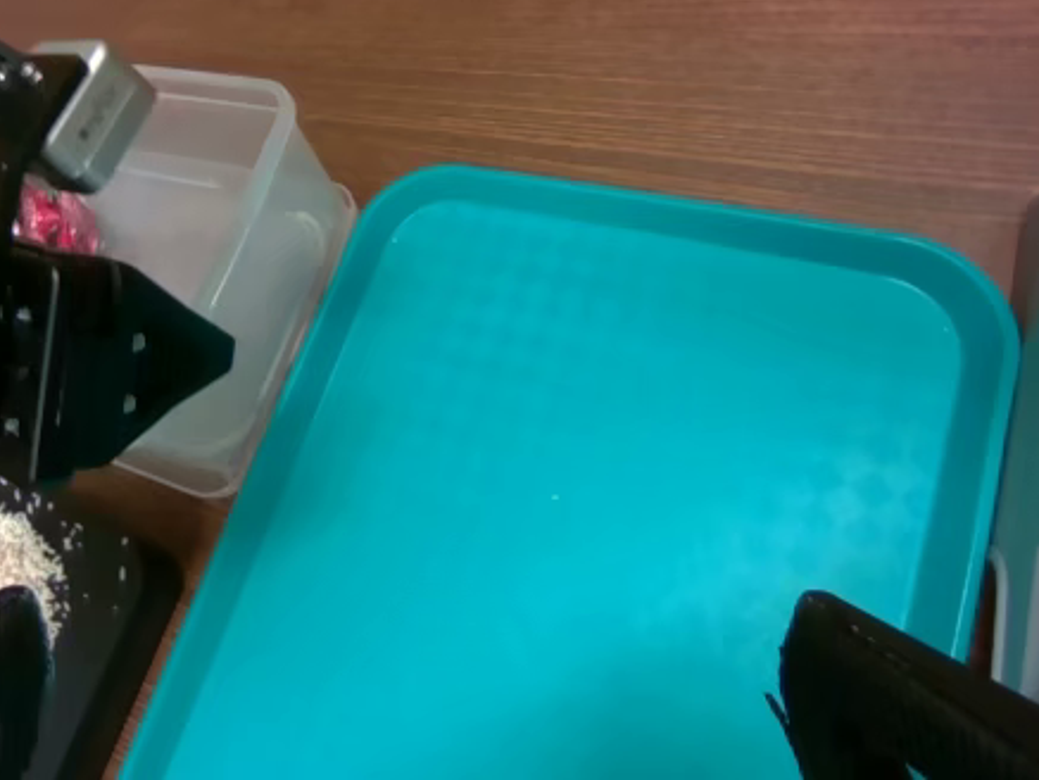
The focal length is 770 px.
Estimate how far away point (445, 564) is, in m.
0.352
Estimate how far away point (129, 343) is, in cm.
24.3
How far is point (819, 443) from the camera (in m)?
0.319
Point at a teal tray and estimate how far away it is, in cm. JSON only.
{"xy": [657, 400], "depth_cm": 34.8}
